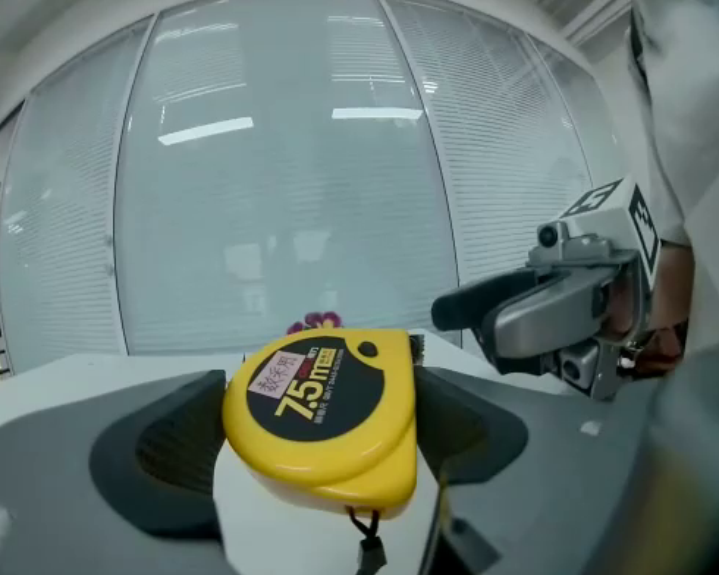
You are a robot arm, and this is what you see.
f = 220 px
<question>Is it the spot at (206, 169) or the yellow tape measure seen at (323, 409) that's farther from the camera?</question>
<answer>I'd go with the spot at (206, 169).</answer>
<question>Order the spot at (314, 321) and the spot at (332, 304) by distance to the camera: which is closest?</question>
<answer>Going with the spot at (314, 321).</answer>
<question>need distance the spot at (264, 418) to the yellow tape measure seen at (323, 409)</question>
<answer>Roughly 24 mm.</answer>
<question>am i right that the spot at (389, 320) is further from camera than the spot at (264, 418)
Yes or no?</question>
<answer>yes</answer>
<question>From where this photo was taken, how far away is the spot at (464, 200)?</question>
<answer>Roughly 688 mm.</answer>
